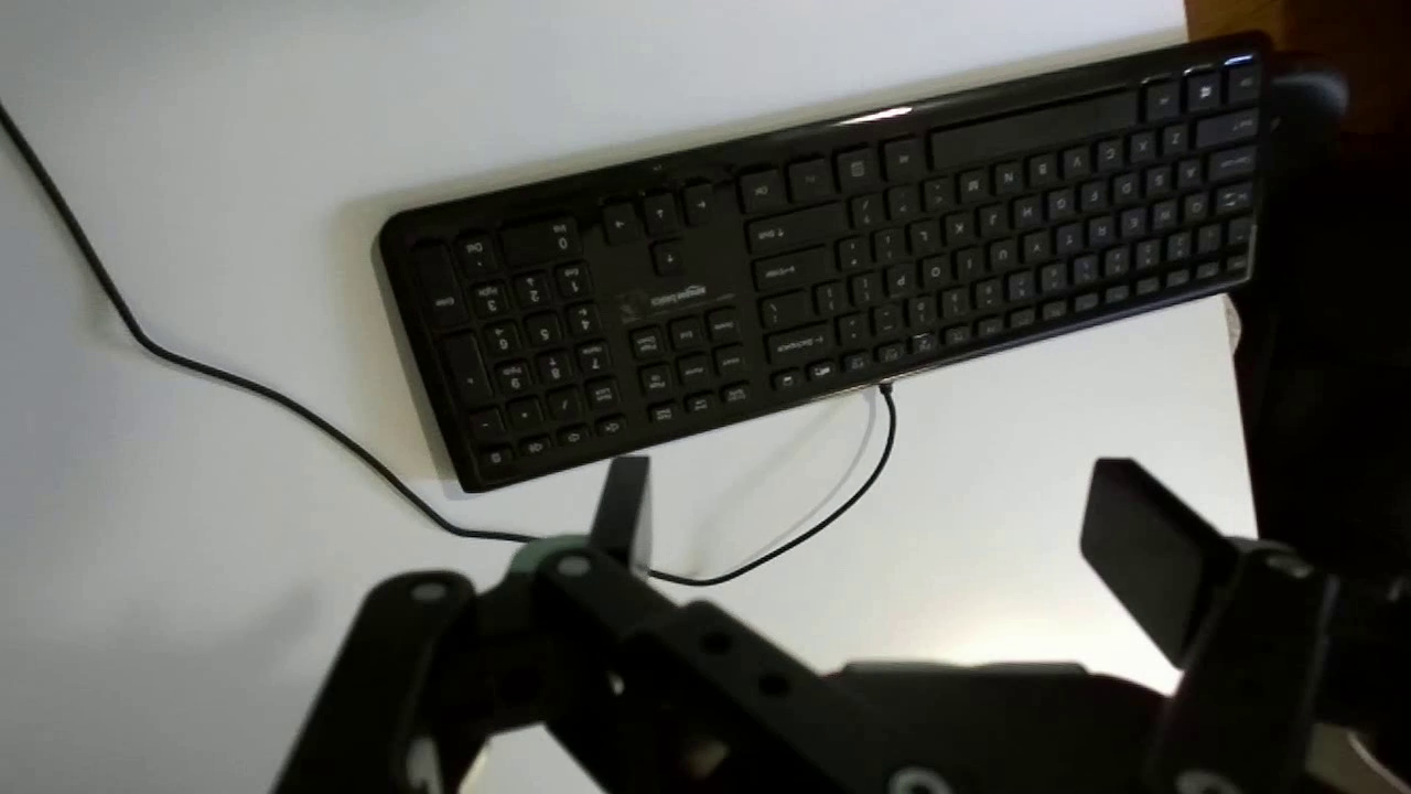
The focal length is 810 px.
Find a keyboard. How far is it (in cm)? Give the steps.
Position in the image: (648, 299)
Edge pixels: (414, 357), (1260, 173)
Size in pixels = sqrt((1260 - 414)**2 + (357 - 173)**2) = 866 px
Physical size ~ 44.0 cm
Depth = focal length * physical size / size in pixels = 810 * 44.0 / 866 = 41.2 cm
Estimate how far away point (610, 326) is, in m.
0.380
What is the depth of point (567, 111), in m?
0.353
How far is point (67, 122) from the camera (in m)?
0.313
